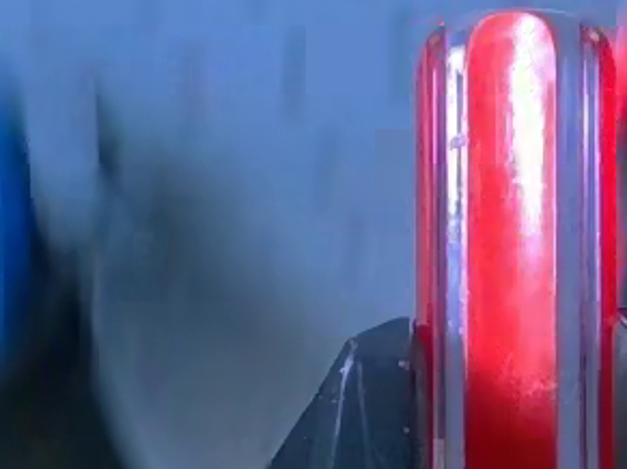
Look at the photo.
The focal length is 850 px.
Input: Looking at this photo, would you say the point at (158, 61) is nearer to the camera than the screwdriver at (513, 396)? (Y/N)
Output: N.
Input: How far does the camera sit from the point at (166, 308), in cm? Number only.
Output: 23.2
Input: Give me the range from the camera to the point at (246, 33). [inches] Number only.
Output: 7.3
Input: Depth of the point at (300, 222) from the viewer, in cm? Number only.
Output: 20.8
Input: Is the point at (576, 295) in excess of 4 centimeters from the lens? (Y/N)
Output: Y.
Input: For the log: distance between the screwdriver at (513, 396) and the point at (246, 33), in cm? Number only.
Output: 11.6
